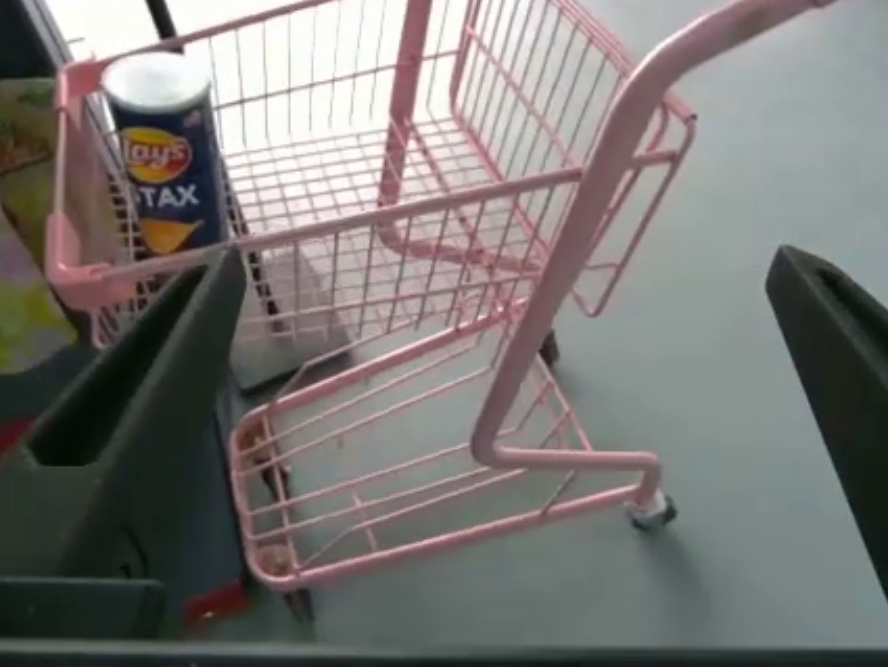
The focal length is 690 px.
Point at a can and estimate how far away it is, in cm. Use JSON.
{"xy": [153, 82], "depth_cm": 45.8}
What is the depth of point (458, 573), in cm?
103.6
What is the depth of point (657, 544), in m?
1.064
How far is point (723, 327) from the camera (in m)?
1.333
